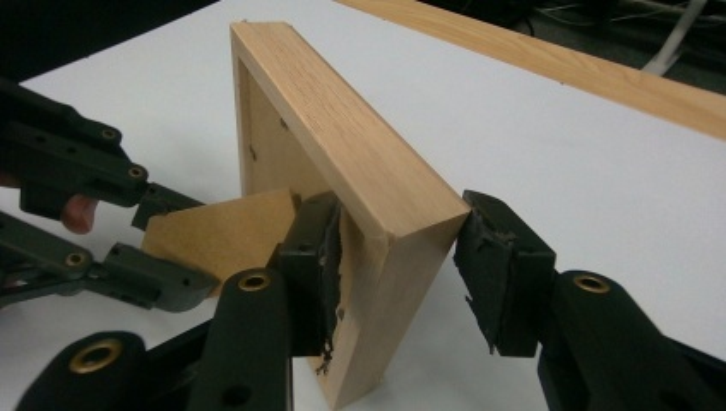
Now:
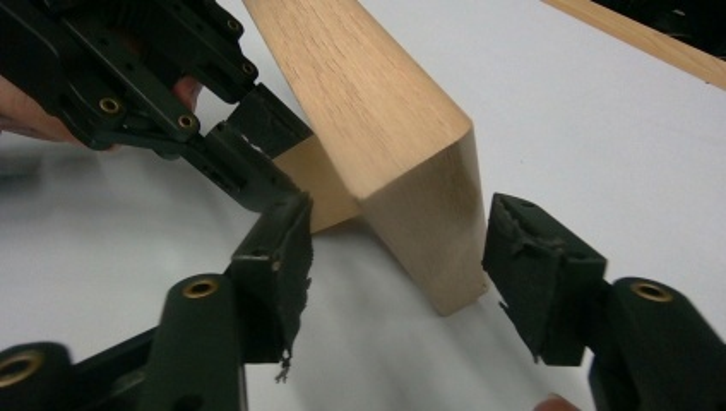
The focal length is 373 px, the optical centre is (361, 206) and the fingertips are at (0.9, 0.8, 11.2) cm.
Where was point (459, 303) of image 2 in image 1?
[353, 396]
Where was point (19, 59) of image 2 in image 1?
out of view
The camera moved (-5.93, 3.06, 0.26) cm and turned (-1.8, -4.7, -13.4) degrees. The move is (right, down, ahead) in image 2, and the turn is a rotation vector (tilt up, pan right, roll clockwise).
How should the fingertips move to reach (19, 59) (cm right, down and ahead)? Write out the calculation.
Match in image 1: out of view, so can't triangulate
Estimated depth ≈ 11.1 cm
Right of the camera = (x − centre x) × depth / focal length = (19 − 361) × 11.1 / 373 = -10.2 cm
Down from the camera = (y − centre y) × depth / focal length = (59 − 206) × 11.1 / 373 = -4.4 cm
Offset = (right, down, depth) − fingertips = (-10.2, -4.4, 11.1) − (0.9, 0.8, 11.2) = (-11.1, -5.2, -0.1) cm
Would the fingertips close on that exact spot? no
